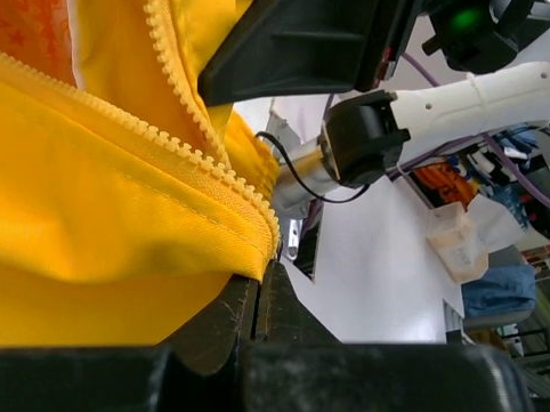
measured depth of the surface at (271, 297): 109mm
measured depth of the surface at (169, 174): 132mm
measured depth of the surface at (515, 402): 32mm
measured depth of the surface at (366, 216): 729mm
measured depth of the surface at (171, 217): 132mm
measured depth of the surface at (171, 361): 40mm
